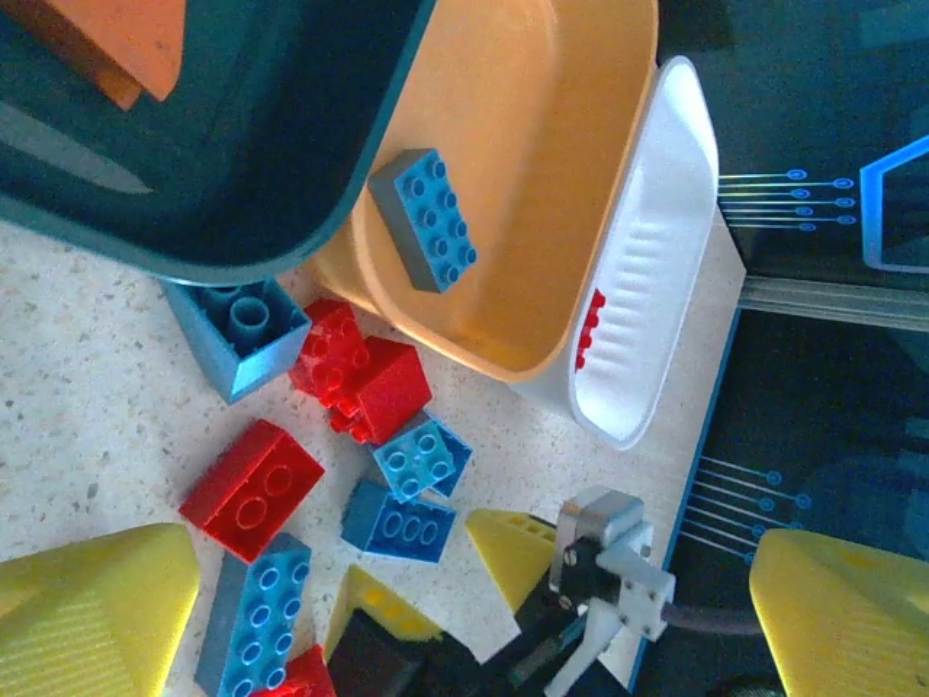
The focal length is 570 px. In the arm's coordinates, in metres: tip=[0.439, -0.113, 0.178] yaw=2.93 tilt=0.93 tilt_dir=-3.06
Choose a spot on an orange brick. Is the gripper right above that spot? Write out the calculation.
Orange brick: at (124, 44)
Where the gripper would land: (98, 376)
Error right in the image ≈ 0.006 m
Error up in the image ≈ 0.099 m
Image right, in the arm's axes = (cos(yaw), sin(yaw)) = (cos(2.93), sin(2.93)) = (-0.978, 0.210)
Image up, in the arm's axes = (-sin(yaw), cos(yaw)) = (-0.210, -0.978)
Move = error right × image right + error up × image up = 0.006 × (-0.978, 0.210) + 0.099 × (-0.210, -0.978) = (-0.027, -0.096) m
Target = tip + move = (0.439, -0.113) + (-0.027, -0.096) = (0.412, -0.209) m
Distance to move = √((-0.027)² + (-0.096)²) = 0.100 m
Lined up (within 0.02 m)? 0.100 ≥ 0.02, so no
